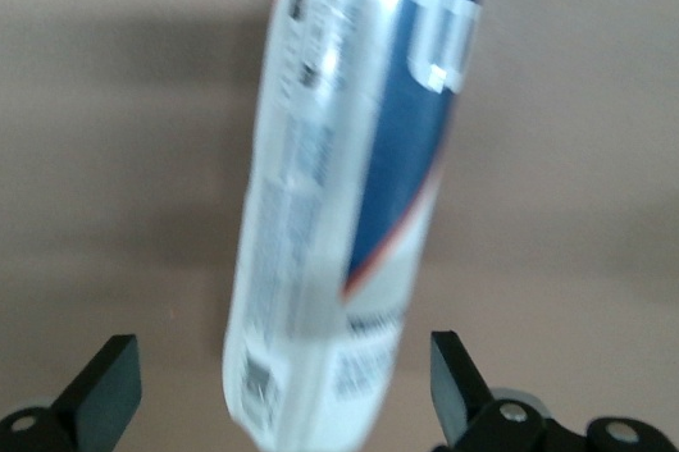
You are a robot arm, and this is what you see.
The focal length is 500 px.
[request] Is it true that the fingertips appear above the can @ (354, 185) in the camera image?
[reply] no
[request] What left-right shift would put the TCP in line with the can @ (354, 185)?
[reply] 2.2 centimeters right
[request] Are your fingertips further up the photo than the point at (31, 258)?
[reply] no
